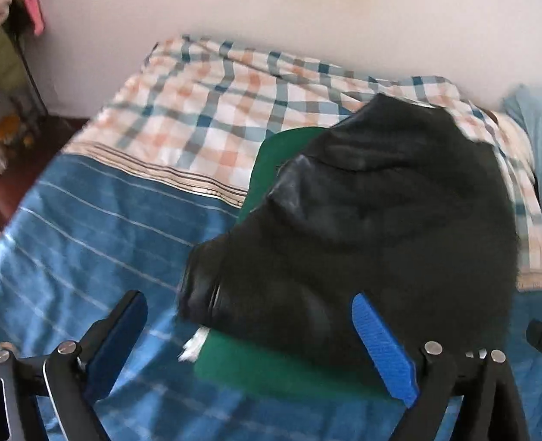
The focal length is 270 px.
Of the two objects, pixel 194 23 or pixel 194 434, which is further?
pixel 194 23

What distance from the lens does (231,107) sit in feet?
1.69

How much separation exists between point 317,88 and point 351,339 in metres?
0.58

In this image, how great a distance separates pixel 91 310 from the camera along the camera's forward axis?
0.926ft

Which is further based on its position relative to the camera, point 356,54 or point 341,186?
point 356,54

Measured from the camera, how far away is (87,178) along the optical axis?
38.3 cm

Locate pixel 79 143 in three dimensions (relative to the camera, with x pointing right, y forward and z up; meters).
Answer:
(-0.392, 0.423, 0.159)

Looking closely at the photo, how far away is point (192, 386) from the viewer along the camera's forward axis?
0.847 ft

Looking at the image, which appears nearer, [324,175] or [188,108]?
[324,175]

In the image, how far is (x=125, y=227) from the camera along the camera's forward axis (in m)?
0.35

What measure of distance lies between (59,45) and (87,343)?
134.4 cm

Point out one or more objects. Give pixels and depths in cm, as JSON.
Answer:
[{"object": "smooth green garment", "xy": [289, 367], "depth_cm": 18.8}, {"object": "bed", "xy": [108, 225], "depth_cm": 34.9}]

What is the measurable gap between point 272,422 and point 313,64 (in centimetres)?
78.8

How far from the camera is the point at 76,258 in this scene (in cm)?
31.3

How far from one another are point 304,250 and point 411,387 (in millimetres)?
163

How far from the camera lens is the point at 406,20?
466mm

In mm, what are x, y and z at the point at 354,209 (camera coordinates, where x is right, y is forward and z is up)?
(75, 229, 10)

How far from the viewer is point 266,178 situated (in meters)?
0.26
